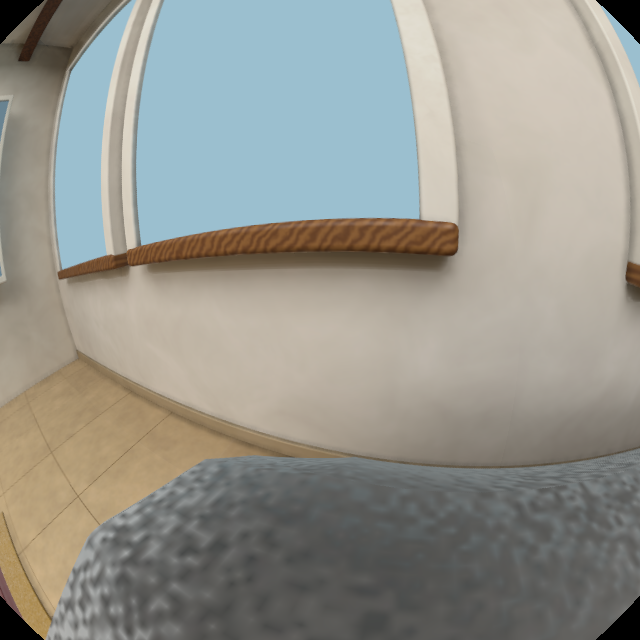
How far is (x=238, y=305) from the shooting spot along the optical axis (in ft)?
2.776

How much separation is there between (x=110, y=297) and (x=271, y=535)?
1703 mm

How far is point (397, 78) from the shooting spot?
0.393 meters

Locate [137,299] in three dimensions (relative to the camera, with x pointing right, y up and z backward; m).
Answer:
(-0.928, 0.104, -1.062)

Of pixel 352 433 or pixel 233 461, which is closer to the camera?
pixel 233 461

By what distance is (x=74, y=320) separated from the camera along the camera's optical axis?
1627 millimetres

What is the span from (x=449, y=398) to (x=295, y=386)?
0.532 meters

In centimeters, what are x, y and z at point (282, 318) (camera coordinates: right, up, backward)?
(-11.9, 0.5, -80.5)

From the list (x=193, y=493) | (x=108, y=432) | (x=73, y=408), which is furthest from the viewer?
(x=73, y=408)

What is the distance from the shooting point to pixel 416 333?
679 mm

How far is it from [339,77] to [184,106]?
55.0 cm

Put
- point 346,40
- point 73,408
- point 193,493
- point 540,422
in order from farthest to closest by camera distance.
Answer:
point 73,408, point 540,422, point 346,40, point 193,493

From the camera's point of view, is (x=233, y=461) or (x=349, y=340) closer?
(x=233, y=461)

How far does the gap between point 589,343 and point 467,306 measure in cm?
49.1

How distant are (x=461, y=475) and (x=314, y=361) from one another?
751mm

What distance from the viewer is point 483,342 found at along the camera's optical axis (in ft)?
2.030

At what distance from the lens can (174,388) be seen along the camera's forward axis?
47.66 inches

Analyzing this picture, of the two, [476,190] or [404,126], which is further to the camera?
[476,190]

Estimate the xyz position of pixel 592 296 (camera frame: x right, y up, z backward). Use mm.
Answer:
(807, 70, -439)

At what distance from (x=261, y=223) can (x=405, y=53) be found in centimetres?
60.0

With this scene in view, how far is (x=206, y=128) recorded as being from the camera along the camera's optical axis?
0.583m

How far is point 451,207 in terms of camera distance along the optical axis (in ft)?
1.507

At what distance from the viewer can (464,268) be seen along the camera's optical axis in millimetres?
573
